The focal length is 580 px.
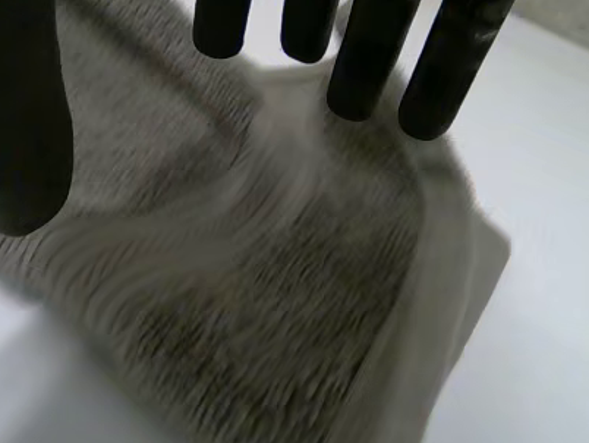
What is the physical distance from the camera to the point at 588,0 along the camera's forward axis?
65.9 cm

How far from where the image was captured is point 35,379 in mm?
276

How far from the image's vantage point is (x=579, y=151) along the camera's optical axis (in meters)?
0.545

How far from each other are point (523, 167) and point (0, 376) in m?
0.424

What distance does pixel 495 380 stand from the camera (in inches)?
14.49

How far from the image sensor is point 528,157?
51.4 cm

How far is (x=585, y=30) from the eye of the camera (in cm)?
67.6

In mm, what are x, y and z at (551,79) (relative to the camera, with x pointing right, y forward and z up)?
(258, 609, 144)

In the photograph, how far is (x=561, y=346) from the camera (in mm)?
403

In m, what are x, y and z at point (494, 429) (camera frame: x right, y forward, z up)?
(0.112, 0.349, -0.117)

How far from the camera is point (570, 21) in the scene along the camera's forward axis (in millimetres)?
676

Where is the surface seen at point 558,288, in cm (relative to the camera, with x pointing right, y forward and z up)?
(18.5, 43.4, -4.6)

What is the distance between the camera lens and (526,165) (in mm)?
506
